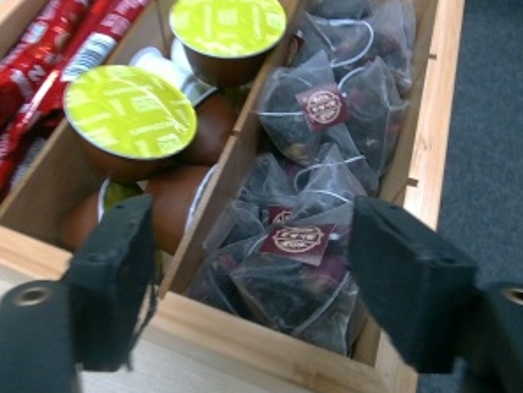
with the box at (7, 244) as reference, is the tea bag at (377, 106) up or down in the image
up
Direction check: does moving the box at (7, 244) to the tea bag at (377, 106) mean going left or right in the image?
right
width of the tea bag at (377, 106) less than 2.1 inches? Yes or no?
yes
